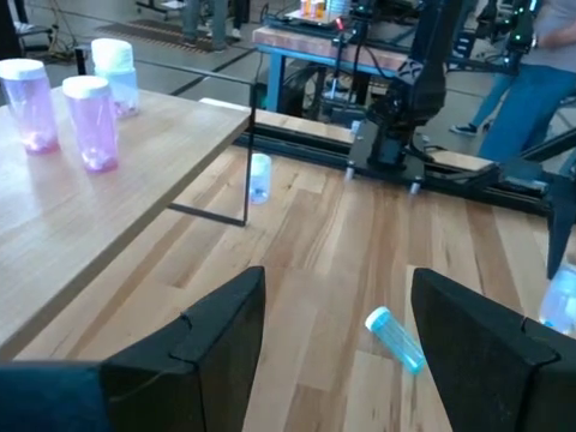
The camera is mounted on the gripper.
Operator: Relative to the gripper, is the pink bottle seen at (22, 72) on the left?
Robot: yes
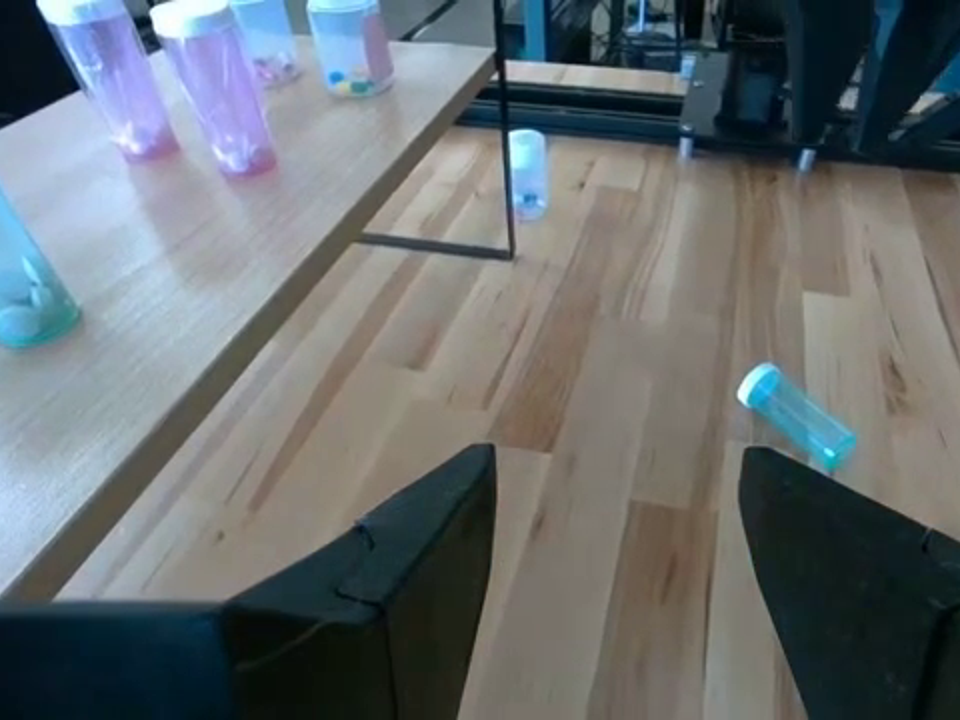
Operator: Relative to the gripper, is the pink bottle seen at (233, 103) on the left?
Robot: yes
